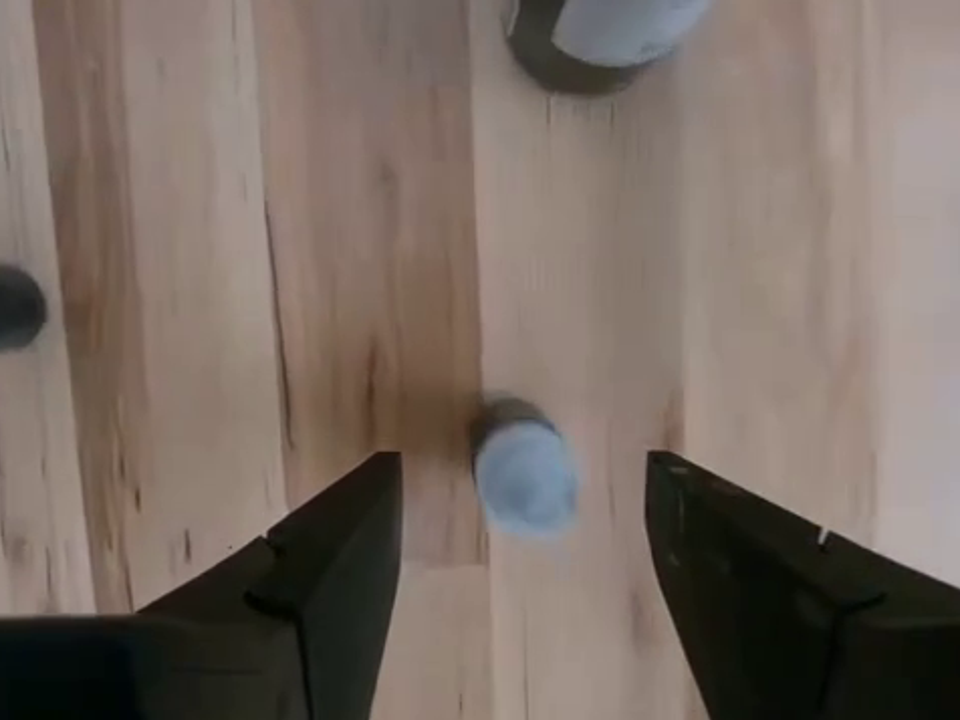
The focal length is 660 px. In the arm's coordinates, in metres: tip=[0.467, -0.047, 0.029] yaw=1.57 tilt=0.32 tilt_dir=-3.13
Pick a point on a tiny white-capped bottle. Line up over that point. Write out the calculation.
Tiny white-capped bottle: at (523, 462)
Spot straight below the gripper: (525, 476)
Error right in the image ≈ 0.000 m
Error up in the image ≈ 0.003 m
Image right, in the arm's axes = (cos(yaw), sin(yaw)) = (cos(1.57), sin(1.57)) = (0.001, 1.000)
Image up, in the arm's axes = (-sin(yaw), cos(yaw)) = (-1.000, 0.001)
Move = error right × image right + error up × image up = 0.000 × (0.001, 1.000) + 0.003 × (-1.000, 0.001) = (-0.003, 0.000) m
New position = tip + move = (0.467, -0.047) + (-0.003, 0.000) = (0.464, -0.047) m
Length of the move = √((-0.003)² + 0.000²) = 0.003 m
Lined up to begin with (within 0.02 m)? 0.003 < 0.02, so yes
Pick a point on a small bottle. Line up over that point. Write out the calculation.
Small bottle: at (585, 41)
Spot straight below the gripper: (525, 476)
Error right in the image ≈ 0.010 m
Error up in the image ≈ 0.073 m
Image right, in the arm's axes = (cos(yaw), sin(yaw)) = (cos(1.57), sin(1.57)) = (0.001, 1.000)
Image up, in the arm's axes = (-sin(yaw), cos(yaw)) = (-1.000, 0.001)
Move = error right × image right + error up × image up = 0.010 × (0.001, 1.000) + 0.073 × (-1.000, 0.001) = (-0.073, 0.010) m
New position = tip + move = (0.467, -0.047) + (-0.073, 0.010) = (0.394, -0.037) m
Length of the move = √((-0.073)² + 0.010²) = 0.074 m
Lined up to begin with (within 0.02 m)? 0.074 ≥ 0.02, so no
